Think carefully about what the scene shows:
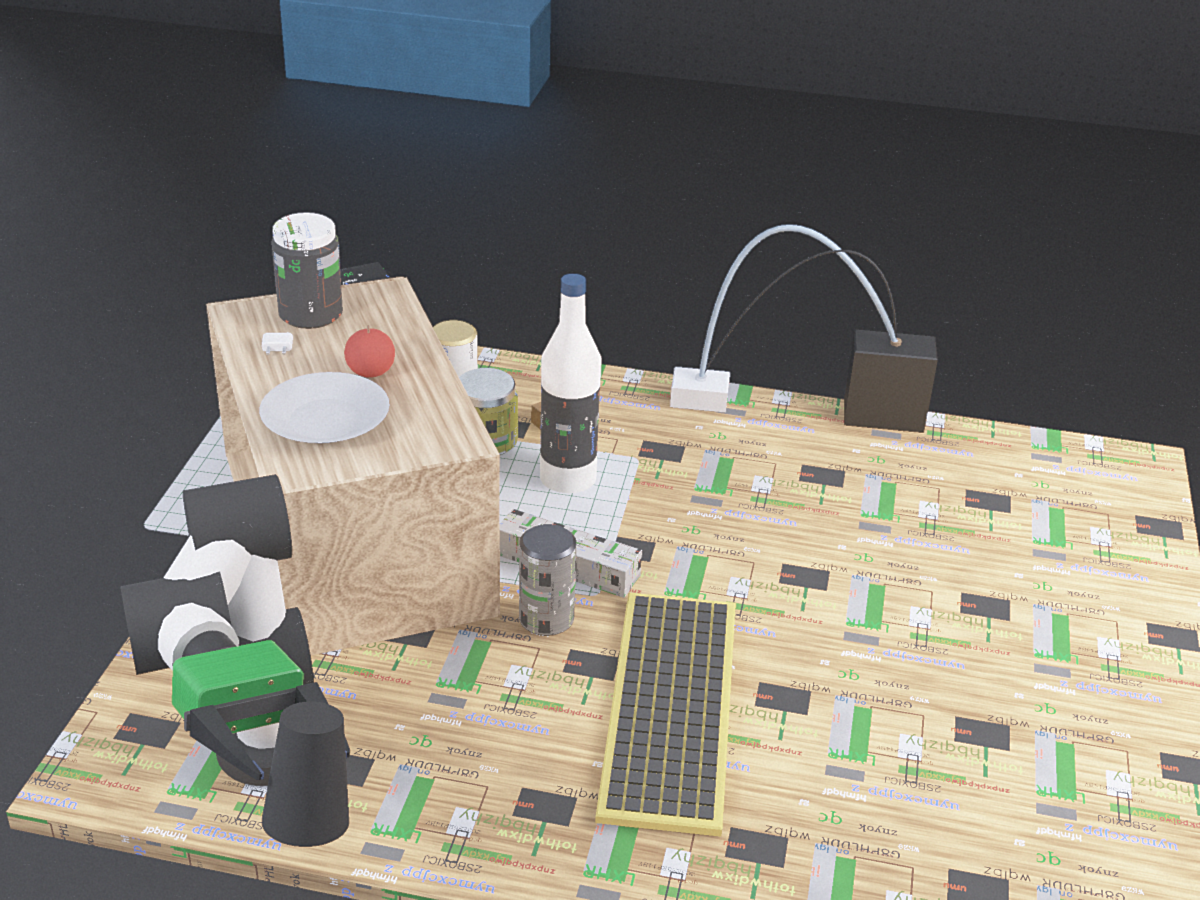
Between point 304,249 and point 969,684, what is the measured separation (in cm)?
93.7

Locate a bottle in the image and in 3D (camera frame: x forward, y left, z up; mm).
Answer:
[570, 397], at (1991, 38, 67)

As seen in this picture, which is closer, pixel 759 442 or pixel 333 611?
pixel 333 611

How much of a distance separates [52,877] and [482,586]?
1.01m

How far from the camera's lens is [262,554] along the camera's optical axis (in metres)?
1.56

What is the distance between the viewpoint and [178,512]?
2.02 m

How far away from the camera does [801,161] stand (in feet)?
15.12

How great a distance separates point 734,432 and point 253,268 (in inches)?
82.54

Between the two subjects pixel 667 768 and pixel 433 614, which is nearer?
pixel 667 768

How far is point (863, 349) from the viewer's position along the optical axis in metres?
2.17

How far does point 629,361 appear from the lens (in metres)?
3.66

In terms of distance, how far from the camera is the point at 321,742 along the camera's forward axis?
1.28 meters

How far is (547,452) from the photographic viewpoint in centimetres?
205.4

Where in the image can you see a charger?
[277,342]

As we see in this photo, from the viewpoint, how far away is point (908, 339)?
2.19 meters

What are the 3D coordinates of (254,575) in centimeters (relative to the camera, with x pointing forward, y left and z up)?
(156.3, 34.5, -12.5)

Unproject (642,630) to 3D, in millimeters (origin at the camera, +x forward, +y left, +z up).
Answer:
(1835, -50, -212)

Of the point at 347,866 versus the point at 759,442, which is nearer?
the point at 347,866

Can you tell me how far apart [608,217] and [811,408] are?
6.877ft
